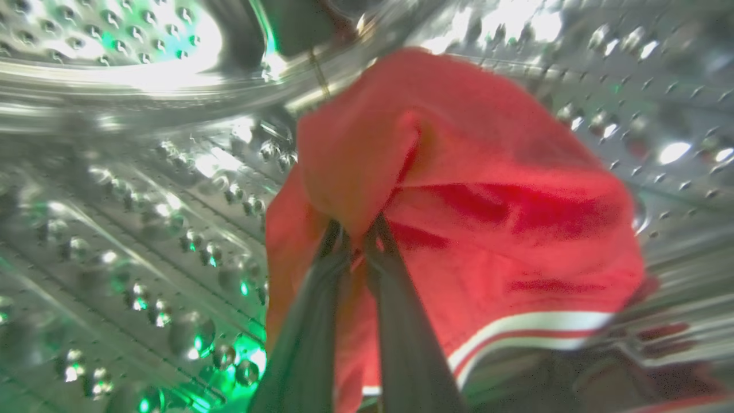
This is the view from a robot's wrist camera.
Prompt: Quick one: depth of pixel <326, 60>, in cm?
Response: Around 27.4 cm

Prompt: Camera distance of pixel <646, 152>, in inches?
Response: Around 10.0 in

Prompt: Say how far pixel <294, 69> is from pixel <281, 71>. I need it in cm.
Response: Around 1.2 cm

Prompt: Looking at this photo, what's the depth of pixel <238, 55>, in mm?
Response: Around 257 mm

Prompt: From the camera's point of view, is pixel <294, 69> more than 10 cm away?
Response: Yes

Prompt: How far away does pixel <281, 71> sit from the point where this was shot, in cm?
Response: Around 27.6 cm

